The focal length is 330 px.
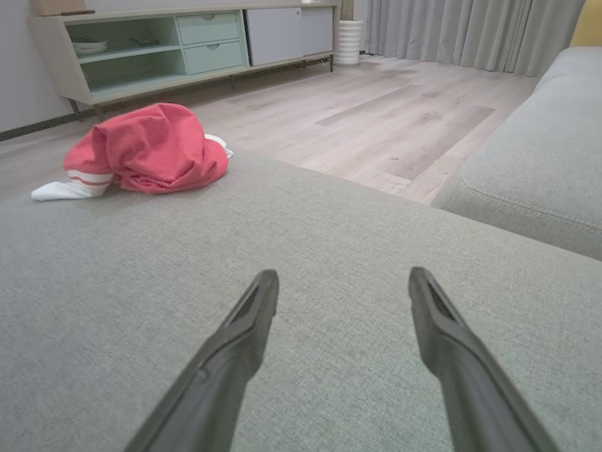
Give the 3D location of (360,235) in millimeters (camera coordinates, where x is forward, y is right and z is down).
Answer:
(296, 54, 9)

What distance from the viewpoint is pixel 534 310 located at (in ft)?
0.673

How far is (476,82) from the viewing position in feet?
8.469

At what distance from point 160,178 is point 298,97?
6.752 feet

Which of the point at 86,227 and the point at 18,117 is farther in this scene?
the point at 18,117

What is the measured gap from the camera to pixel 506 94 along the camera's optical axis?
226.1 cm

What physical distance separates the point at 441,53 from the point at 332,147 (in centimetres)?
260.0

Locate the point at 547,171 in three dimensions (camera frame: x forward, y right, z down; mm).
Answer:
(443, 361, -82)

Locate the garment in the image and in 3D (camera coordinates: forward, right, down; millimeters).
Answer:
(147, 150), at (383, -167, -82)

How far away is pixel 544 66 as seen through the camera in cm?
272.0

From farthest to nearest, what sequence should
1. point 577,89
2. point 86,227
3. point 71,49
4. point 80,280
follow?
point 71,49 → point 577,89 → point 86,227 → point 80,280

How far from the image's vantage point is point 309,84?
256.6 centimetres

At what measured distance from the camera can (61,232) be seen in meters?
0.342

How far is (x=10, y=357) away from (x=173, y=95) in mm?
2472

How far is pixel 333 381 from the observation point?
0.577ft

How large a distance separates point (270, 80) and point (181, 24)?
0.905m

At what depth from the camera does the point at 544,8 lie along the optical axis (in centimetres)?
258.5

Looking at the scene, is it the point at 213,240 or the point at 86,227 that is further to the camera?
the point at 86,227
